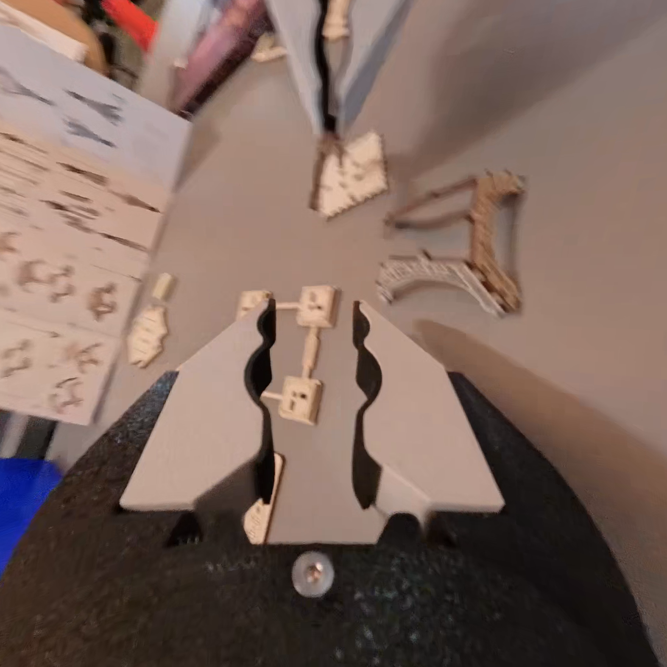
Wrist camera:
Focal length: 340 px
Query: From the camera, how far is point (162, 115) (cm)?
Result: 31.4
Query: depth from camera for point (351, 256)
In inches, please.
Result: 8.4
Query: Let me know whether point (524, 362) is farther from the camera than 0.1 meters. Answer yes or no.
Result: Yes
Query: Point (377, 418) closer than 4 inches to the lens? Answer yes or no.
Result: Yes
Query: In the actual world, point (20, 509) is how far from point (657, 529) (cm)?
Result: 40.0
